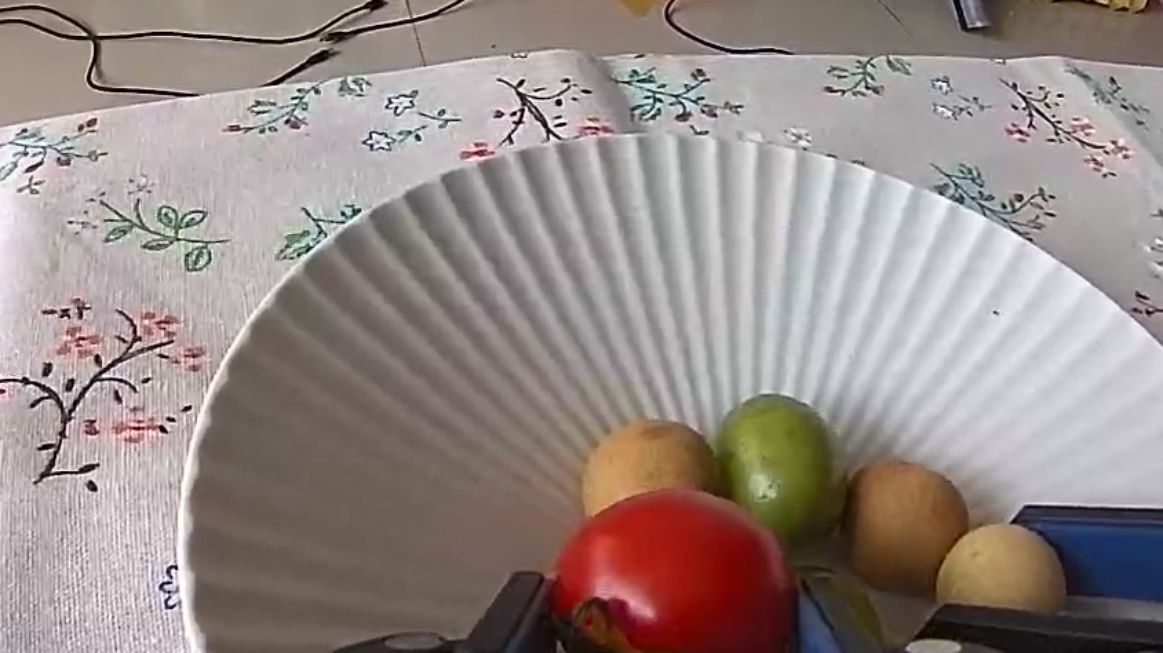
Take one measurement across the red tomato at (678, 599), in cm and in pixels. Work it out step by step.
Real size: about 2.7 cm
Endpoints: (628, 645), (761, 525)
Size in pixels = sqrt((761 - 628)^2 + (645 - 525)^2) = 179 px
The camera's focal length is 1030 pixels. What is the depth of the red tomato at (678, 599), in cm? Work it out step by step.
Depth = focal length * real size / size in pixels = 1030 * 2.7 / 179 = 15.5 cm
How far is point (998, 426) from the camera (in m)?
0.225
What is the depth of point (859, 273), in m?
0.241
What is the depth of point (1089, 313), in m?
0.233
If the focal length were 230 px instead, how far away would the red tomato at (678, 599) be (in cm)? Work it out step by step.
Depth = focal length * real size / size in pixels = 230 * 2.7 / 179 = 3.5 cm
